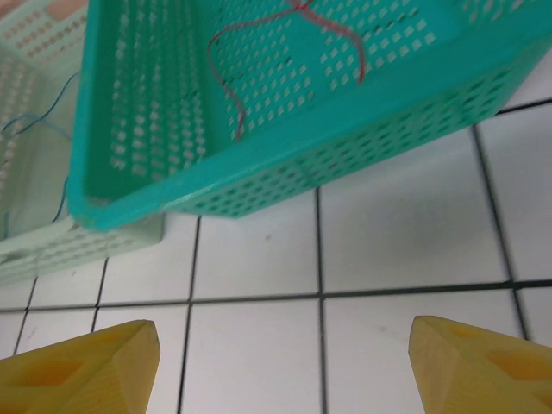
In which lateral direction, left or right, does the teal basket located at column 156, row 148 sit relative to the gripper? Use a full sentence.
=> Horizontally, the teal basket located at column 156, row 148 is offset from the gripper to the left.
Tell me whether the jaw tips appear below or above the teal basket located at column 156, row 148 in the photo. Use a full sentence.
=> In the photo, the jaw tips are below the teal basket located at column 156, row 148.
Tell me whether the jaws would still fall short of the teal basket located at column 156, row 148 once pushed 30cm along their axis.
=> No.
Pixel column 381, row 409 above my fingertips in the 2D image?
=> No.
